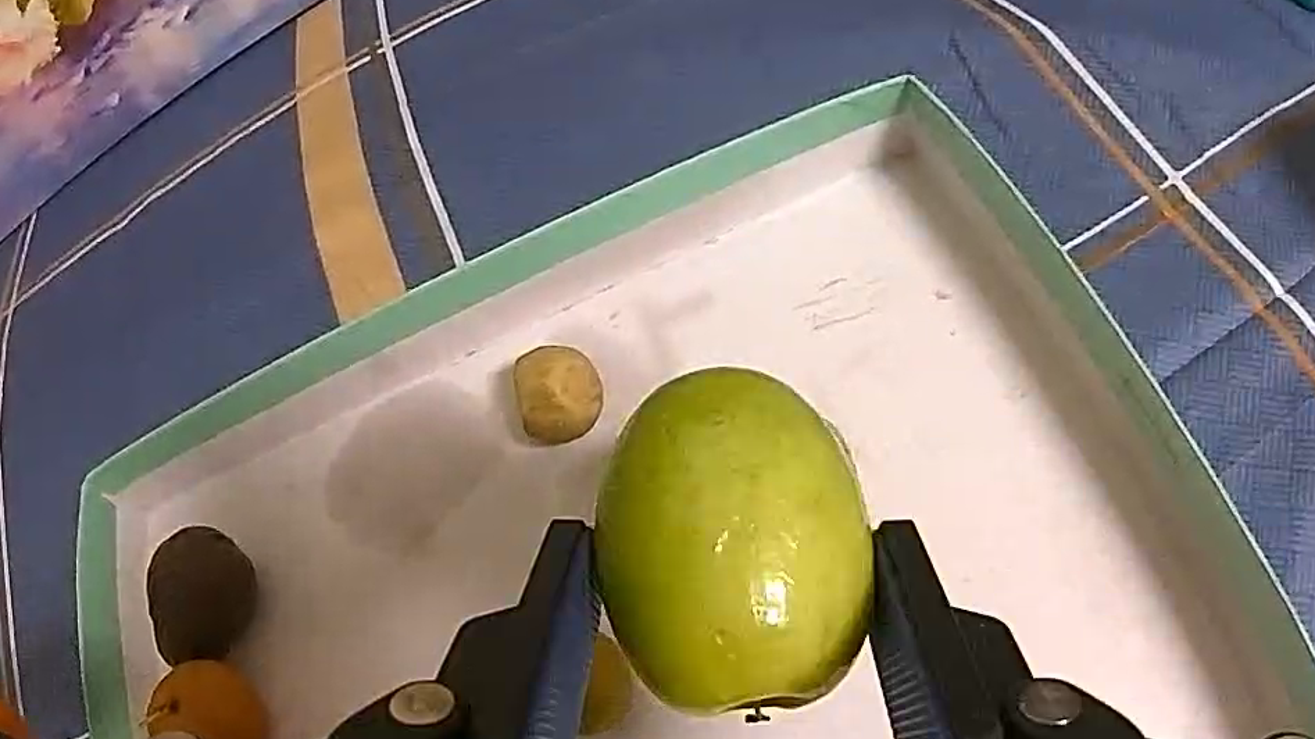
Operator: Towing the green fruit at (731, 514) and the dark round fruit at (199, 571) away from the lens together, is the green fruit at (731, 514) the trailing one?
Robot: Yes.
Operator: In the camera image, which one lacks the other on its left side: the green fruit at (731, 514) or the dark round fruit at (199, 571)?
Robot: The dark round fruit.
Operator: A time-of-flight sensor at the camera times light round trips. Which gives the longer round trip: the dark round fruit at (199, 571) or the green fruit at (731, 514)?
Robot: The dark round fruit.
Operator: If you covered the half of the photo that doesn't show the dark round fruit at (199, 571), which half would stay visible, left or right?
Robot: Left.
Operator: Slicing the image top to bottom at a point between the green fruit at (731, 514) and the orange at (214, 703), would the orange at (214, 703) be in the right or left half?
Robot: Left.
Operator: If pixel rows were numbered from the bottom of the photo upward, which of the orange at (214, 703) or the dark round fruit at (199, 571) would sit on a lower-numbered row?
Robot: The orange.
